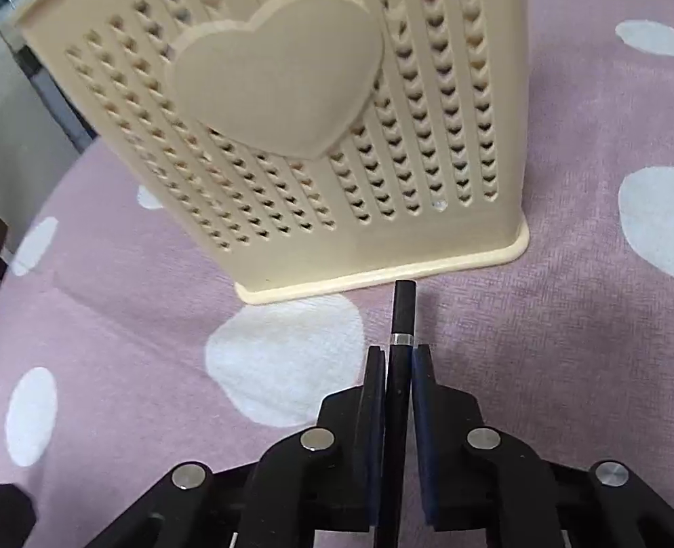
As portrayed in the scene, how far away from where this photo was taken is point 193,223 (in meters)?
0.148

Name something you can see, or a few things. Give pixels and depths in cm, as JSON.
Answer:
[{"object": "black chopstick", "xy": [401, 317], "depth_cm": 13.9}]

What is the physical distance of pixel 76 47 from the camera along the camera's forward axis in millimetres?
85

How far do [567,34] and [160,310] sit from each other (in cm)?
33.3

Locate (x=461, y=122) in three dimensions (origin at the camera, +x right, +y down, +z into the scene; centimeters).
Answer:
(3.4, -4.2, 10.7)

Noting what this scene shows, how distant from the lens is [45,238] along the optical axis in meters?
0.322

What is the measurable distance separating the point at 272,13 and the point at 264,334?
0.128 metres

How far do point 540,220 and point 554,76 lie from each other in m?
0.124

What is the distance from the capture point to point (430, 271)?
16.2 centimetres

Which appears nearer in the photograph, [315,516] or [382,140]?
[315,516]

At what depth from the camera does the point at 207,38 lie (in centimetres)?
8.7

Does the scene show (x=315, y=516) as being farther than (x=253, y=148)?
No

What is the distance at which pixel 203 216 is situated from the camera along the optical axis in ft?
0.472

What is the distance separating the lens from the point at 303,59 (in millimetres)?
92

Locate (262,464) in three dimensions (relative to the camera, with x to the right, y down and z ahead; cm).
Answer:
(-1.5, 3.6, 7.3)

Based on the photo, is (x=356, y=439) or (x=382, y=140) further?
(x=382, y=140)

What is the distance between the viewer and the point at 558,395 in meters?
0.121

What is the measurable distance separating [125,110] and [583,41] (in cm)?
29.6
